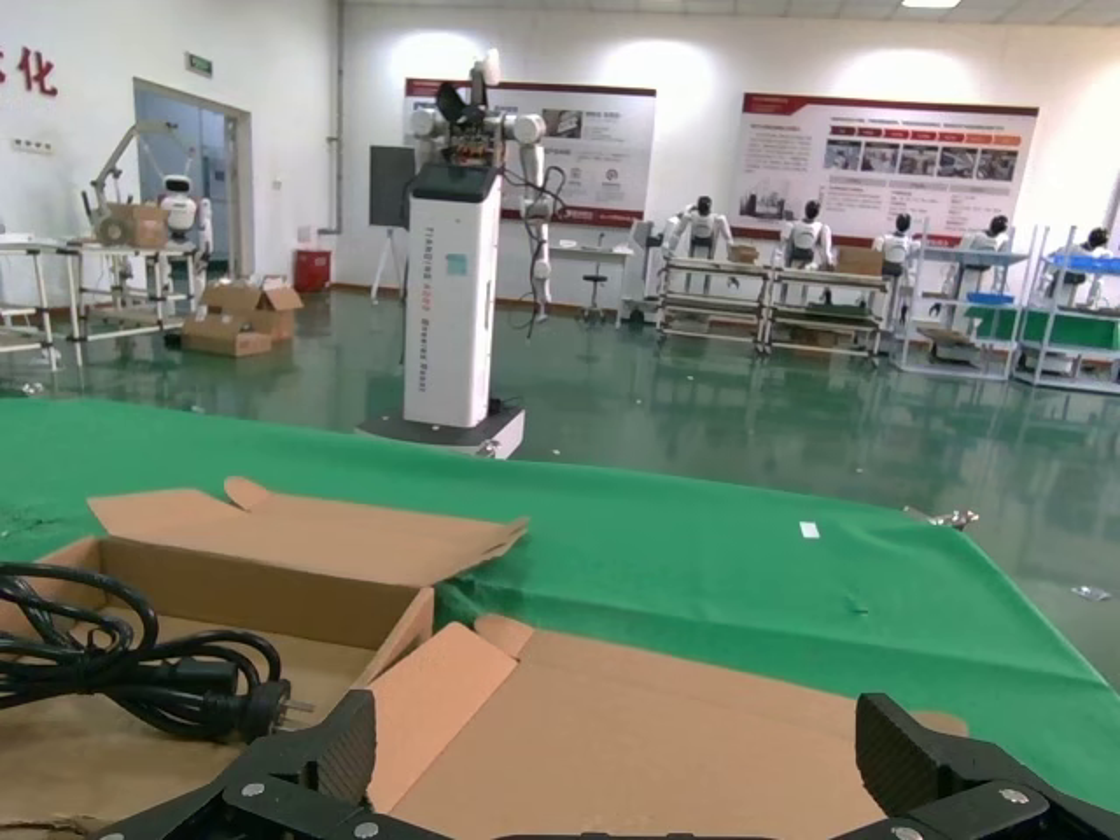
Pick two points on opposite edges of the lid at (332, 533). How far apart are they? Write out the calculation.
Actual size ≈ 33.4 cm
Edges: (92, 499), (494, 556)
Apparent size = √((494 - 92)² + (556 - 499)²) = 406 px
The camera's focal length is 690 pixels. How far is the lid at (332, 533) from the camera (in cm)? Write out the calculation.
Depth = focal length × actual size / apparent size = 690 × 33.4 / 406 = 56.8 cm
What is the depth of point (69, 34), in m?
4.590
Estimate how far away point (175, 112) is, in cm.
554.6
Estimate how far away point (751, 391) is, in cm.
465.9
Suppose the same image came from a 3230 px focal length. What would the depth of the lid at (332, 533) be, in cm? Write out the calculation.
Depth = focal length × actual size / apparent size = 3230 × 33.4 / 406 = 265.7 cm
